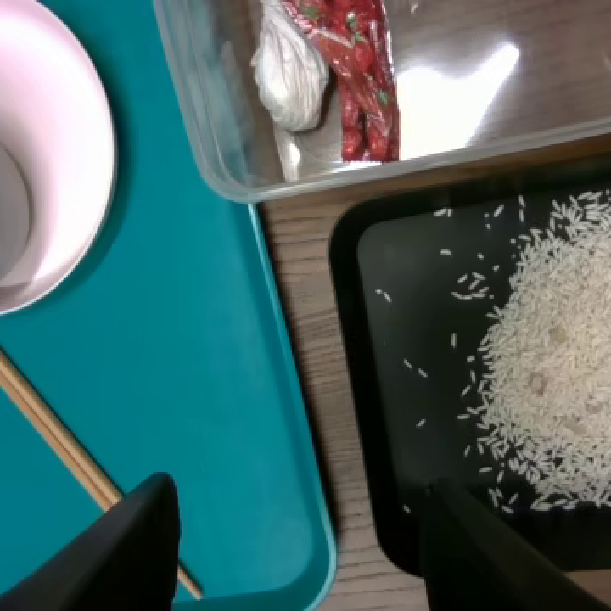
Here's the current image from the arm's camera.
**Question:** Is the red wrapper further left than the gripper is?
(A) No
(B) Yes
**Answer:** (A)

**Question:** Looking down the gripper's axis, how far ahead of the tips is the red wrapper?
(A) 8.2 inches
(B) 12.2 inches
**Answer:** (A)

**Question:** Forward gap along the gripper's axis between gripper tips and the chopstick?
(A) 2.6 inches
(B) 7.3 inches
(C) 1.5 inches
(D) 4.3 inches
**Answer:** (B)

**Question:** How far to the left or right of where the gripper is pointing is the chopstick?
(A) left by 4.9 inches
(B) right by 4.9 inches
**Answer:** (A)

